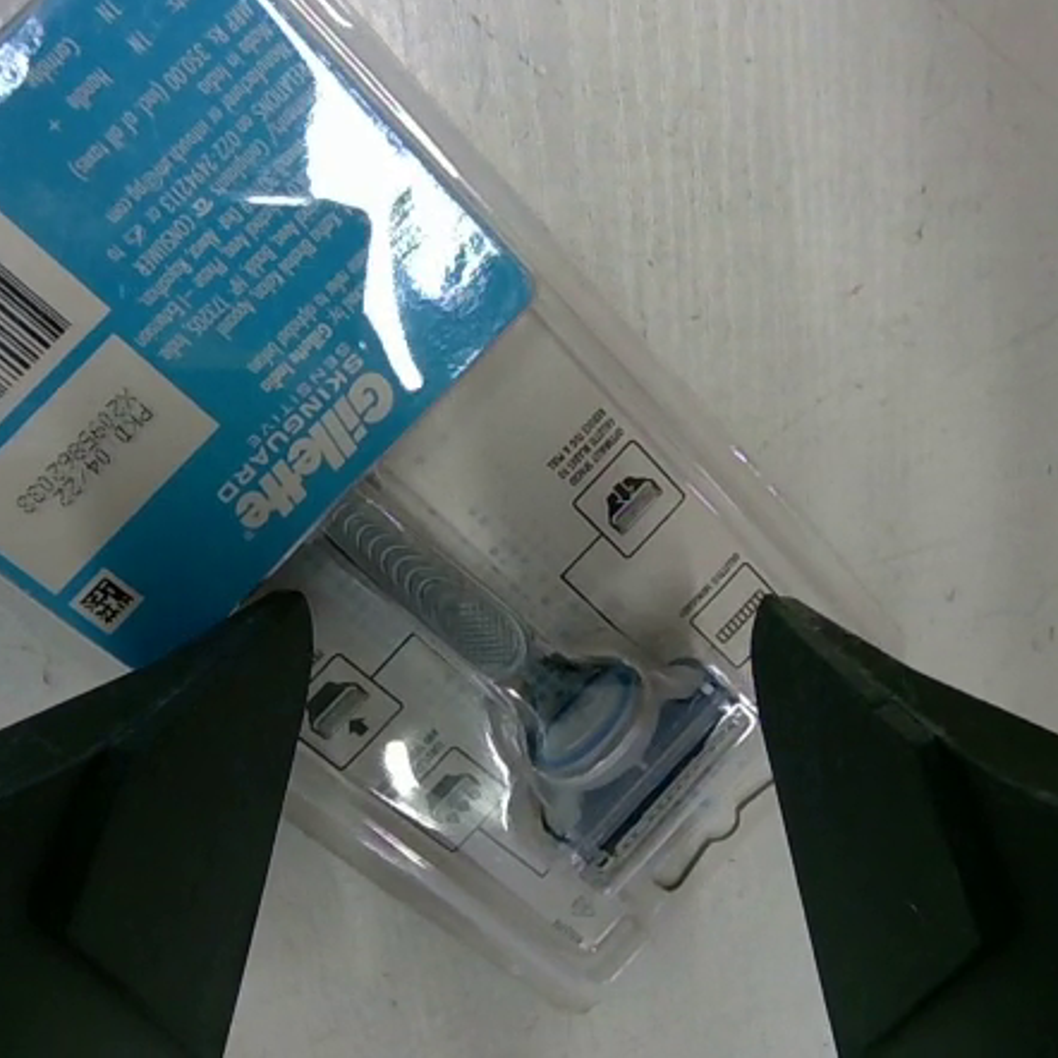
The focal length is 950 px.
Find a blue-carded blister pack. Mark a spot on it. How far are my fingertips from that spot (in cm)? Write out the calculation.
Where the fingertips would meet: pixel (512, 599), depth ≈ 14.9 cm
Blue-carded blister pack: pixel (156, 298), depth ≈ 12.4 cm
Forward = object depth − fingertip depth = 12.4 − 14.9 = -2.5 cm
Right of the fingertips ≈ -4.6 cm
Down from the fingertips ≈ -4.3 cm
Straight-line distance = √(forward² + right² + down²) = √((-2.5)² + (-4.6)² + (-4.3)²) = 6.8 cm
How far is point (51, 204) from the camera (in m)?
0.118
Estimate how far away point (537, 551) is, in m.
0.171
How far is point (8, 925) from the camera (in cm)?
6.6
